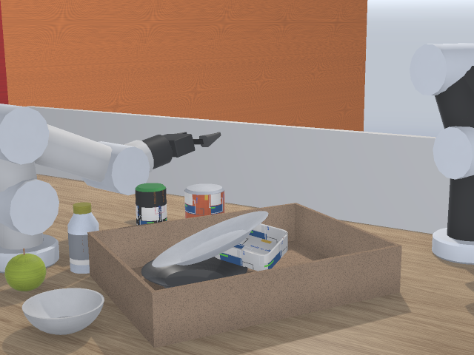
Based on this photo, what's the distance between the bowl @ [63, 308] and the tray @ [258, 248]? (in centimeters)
I get 33.4 cm.
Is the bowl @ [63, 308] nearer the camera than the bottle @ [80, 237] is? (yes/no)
Yes
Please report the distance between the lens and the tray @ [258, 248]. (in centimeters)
About 114.1 cm.
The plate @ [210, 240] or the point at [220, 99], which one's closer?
The plate @ [210, 240] is the nearer one.
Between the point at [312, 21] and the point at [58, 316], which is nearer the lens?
Closer: the point at [58, 316]
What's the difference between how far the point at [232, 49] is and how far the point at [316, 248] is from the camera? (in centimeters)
Around 378.2 cm, I think.
